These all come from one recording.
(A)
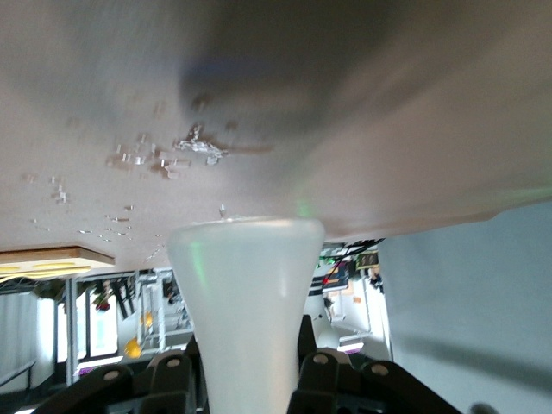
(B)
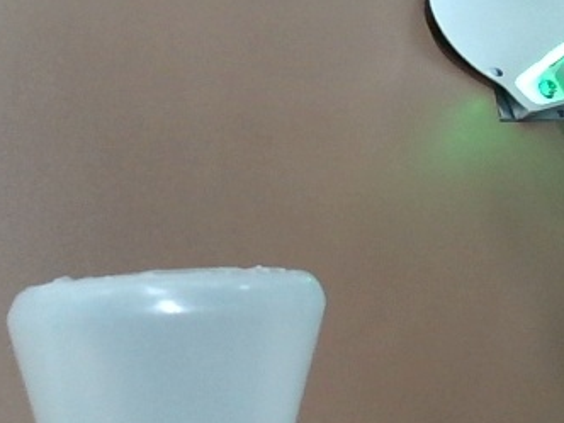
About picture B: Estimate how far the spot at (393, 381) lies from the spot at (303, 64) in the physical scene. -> approximately 243 mm
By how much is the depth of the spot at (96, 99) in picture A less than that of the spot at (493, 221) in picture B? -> 412 mm
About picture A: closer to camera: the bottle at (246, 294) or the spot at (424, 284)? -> the bottle at (246, 294)
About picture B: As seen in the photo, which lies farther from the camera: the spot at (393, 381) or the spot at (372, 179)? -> the spot at (372, 179)
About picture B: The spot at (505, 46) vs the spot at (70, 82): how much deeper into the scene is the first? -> approximately 142 mm
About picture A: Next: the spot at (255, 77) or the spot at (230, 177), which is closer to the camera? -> the spot at (255, 77)
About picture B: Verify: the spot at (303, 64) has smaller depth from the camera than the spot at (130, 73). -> no
